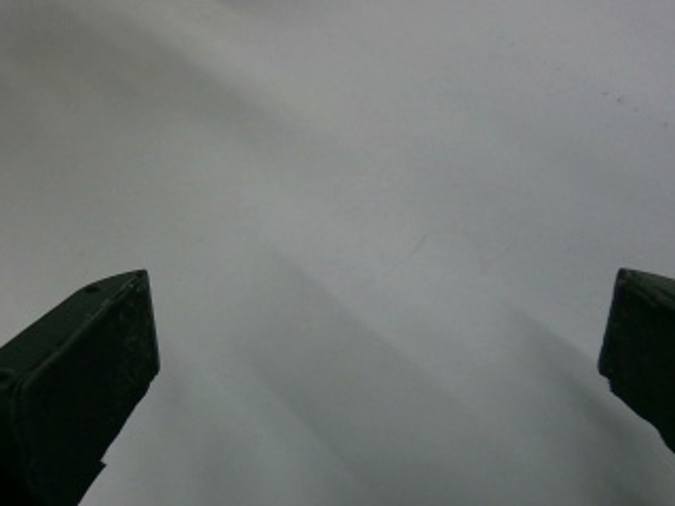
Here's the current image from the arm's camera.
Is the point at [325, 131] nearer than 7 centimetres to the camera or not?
No.
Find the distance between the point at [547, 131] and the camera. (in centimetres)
14.4 centimetres.
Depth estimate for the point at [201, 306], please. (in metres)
0.132 metres.
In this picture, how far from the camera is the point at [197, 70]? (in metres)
0.179 metres.
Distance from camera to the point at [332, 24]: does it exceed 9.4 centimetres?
Yes.
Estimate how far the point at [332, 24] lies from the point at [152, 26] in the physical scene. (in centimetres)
7.9 centimetres.
